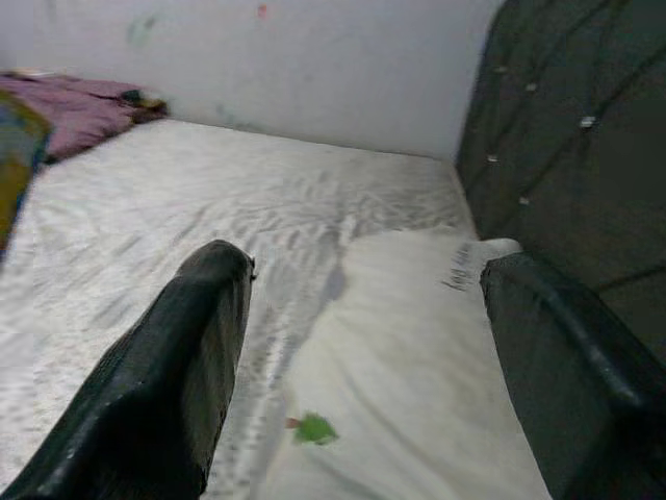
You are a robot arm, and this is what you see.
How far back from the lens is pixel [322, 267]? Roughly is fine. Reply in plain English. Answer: The depth of pixel [322, 267] is 857 millimeters.
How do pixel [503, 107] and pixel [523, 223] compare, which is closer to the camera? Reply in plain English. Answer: From the camera's viewpoint, the closer of pixel [503, 107] and pixel [523, 223] is pixel [523, 223].
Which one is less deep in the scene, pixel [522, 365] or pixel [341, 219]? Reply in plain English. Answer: Pixel [522, 365] and pixel [341, 219] differ in depth, and the closer of them is pixel [522, 365].
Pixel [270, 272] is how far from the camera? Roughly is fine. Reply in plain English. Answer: From the look of it, pixel [270, 272] is 820 millimeters from the camera.
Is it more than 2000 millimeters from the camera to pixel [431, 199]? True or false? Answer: false
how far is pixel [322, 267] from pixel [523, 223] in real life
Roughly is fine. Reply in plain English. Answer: The segment joining pixel [523, 223] and pixel [322, 267] has a length of 383 millimeters.
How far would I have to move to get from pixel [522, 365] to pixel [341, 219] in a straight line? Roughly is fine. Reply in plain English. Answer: The segment joining pixel [522, 365] and pixel [341, 219] has a length of 949 millimeters.
